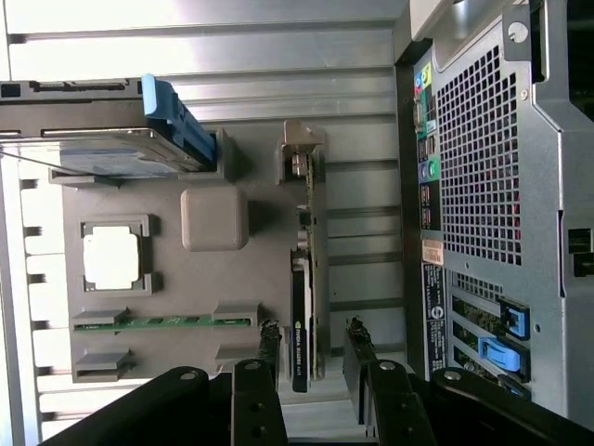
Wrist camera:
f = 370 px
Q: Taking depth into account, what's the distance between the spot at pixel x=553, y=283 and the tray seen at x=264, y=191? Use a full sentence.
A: The tray seen at x=264, y=191 lies at a distance from the spot at pixel x=553, y=283 of about 21.4 cm.
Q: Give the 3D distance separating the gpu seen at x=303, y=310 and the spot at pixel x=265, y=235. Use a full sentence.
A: The 3D distance between the gpu seen at x=303, y=310 and the spot at pixel x=265, y=235 comes to 9.4 cm.
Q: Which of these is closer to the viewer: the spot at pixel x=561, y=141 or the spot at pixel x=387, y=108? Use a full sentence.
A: Of the spot at pixel x=561, y=141 and the spot at pixel x=387, y=108, the one in front from the camera's view is the spot at pixel x=561, y=141.
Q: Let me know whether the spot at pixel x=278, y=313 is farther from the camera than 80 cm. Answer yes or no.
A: no
